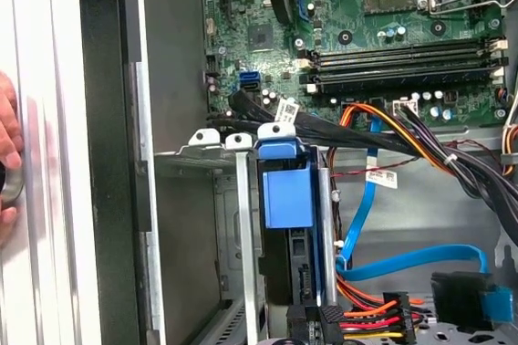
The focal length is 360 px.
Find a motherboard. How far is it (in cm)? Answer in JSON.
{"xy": [326, 35], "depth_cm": 30.4}
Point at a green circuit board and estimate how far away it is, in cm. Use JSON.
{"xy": [248, 41], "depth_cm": 31.0}
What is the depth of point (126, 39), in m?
0.160
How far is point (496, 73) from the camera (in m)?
0.269
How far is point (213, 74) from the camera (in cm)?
30.8
